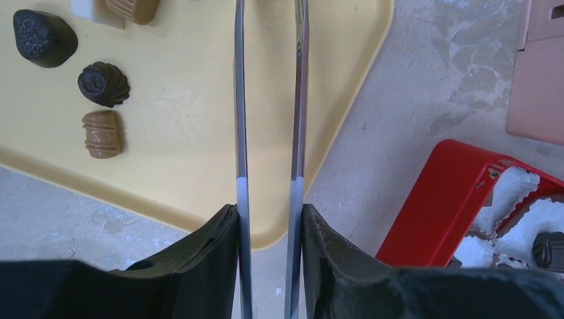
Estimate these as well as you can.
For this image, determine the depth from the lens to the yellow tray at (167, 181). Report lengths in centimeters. 21.4
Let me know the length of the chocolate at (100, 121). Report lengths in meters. 0.032
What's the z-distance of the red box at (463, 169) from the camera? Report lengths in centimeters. 18.9
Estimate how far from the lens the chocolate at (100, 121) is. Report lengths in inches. 7.4
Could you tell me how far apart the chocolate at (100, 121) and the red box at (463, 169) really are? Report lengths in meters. 0.242
